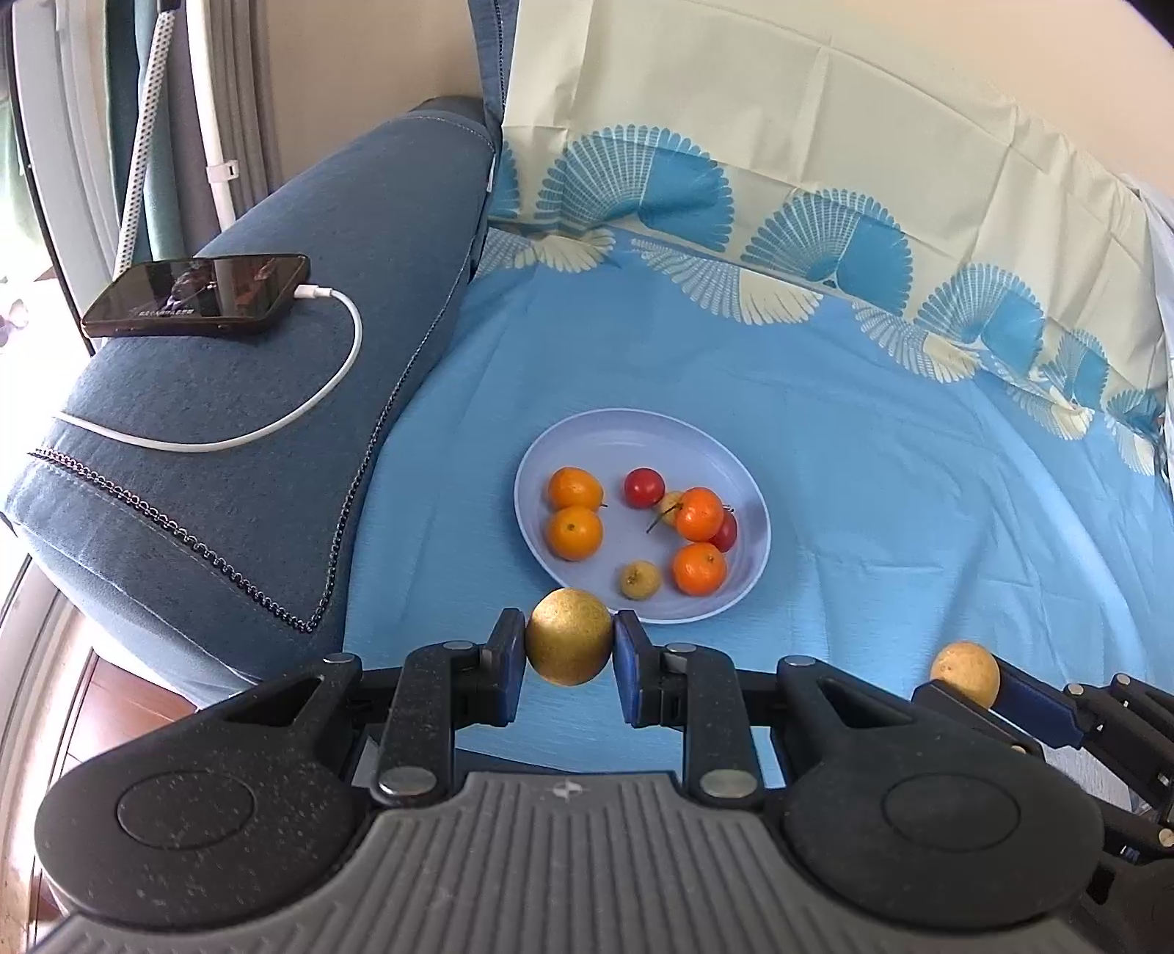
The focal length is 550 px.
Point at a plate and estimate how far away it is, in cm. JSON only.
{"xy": [609, 442], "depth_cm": 44.2}
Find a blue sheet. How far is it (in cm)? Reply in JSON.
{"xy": [931, 518], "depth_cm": 45.4}
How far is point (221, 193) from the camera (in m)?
0.567
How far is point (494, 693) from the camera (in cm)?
9.9
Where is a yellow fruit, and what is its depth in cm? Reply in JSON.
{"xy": [569, 634], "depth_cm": 13.0}
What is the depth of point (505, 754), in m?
0.288
